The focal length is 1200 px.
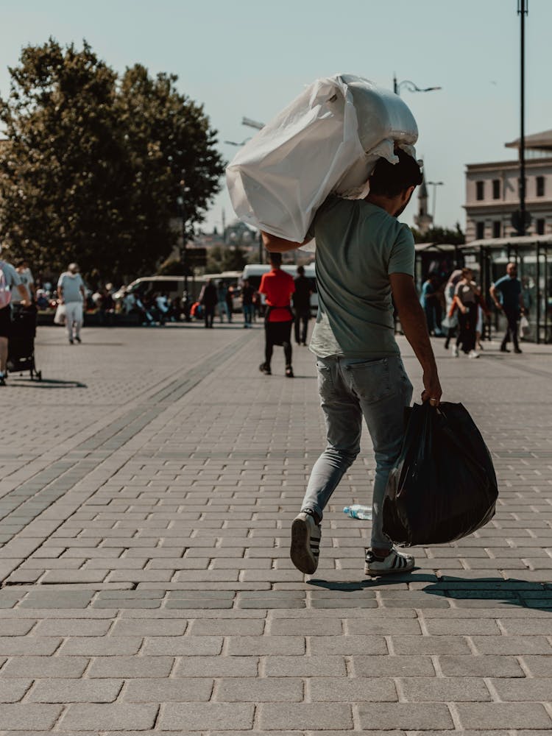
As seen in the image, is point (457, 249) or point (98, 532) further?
point (457, 249)

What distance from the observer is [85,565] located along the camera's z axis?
519 centimetres

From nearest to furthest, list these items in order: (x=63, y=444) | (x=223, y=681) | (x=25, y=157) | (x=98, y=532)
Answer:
1. (x=223, y=681)
2. (x=98, y=532)
3. (x=63, y=444)
4. (x=25, y=157)

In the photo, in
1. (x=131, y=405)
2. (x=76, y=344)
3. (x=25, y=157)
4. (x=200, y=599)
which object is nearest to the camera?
(x=200, y=599)

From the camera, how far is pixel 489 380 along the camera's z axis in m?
15.6

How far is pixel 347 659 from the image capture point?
3.84 metres

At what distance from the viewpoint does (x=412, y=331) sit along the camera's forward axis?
476 centimetres

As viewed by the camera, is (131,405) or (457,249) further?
(457,249)

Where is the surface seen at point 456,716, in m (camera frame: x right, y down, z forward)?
(0.51, 0.97, 3.35)

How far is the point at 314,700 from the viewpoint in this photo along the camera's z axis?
3473mm

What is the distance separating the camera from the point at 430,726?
10.8 feet

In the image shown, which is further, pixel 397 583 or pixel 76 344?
pixel 76 344

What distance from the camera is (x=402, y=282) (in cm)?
468

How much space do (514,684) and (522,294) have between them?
21.1 meters

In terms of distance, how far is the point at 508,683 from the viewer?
142 inches

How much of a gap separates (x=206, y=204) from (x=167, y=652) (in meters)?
63.6

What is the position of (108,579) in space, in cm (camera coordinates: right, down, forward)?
(-69, 87, 494)

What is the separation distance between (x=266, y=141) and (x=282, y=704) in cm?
248

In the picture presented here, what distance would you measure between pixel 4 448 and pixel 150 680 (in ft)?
18.7

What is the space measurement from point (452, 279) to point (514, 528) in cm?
1983

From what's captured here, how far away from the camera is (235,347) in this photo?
2619 centimetres

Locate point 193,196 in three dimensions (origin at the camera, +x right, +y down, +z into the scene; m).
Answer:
(-4.49, -9.36, 65.44)

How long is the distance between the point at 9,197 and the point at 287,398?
33991 mm
